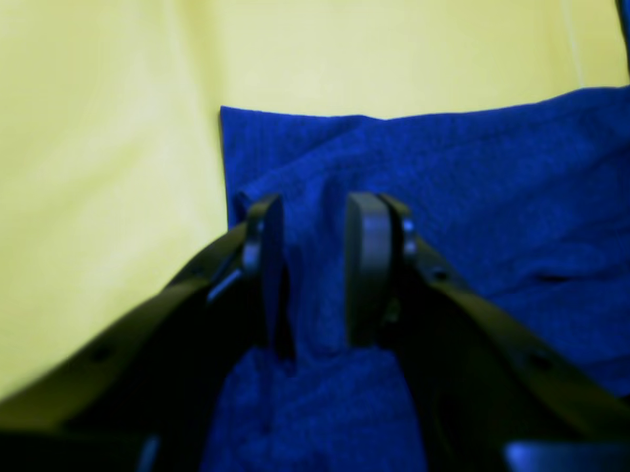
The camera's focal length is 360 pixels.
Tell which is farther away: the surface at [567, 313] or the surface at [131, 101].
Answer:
The surface at [567, 313]
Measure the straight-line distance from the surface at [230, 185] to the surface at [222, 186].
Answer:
4 millimetres
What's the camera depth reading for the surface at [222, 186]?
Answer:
187 millimetres
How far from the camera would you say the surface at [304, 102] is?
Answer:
201 millimetres
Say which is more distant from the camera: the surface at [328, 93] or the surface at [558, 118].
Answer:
The surface at [558, 118]
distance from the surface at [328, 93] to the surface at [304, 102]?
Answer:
15 millimetres
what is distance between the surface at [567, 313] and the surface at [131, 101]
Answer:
288 millimetres
